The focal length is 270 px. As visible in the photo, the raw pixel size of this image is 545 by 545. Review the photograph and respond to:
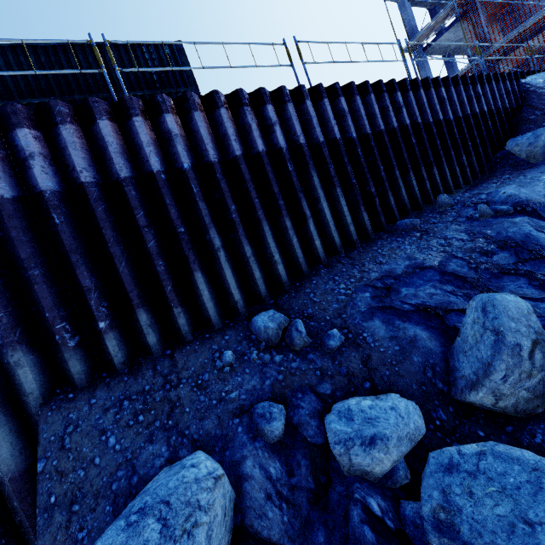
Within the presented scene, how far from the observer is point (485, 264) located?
182 inches

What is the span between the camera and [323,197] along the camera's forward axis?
18.9ft

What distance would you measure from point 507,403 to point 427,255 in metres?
3.08

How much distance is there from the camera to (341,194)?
19.6 feet

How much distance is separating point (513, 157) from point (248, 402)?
1039 cm

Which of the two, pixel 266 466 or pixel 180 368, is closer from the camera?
pixel 266 466

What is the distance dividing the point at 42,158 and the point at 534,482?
6.21 meters

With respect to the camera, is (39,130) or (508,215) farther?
(508,215)

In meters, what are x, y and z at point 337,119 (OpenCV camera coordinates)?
(1.51, -3.55, 6.32)

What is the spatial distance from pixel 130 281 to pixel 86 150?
2.08 metres

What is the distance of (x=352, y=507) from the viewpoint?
2.30m

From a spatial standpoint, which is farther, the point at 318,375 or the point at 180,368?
the point at 180,368

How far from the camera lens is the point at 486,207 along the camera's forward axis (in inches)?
216

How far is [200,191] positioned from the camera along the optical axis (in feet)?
15.4

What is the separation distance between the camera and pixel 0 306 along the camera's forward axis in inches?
137

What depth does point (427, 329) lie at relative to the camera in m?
3.57

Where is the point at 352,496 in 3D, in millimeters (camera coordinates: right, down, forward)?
(693, 1954, 2373)

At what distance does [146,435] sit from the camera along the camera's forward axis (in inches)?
127

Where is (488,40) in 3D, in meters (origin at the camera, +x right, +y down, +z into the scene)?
(13.15, -14.13, 16.59)

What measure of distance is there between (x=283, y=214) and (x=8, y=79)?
9358mm

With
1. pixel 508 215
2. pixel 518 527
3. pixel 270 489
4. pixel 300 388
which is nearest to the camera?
pixel 518 527

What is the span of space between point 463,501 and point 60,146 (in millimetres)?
6047

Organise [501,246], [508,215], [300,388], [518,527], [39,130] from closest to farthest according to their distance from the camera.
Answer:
1. [518,527]
2. [300,388]
3. [39,130]
4. [501,246]
5. [508,215]
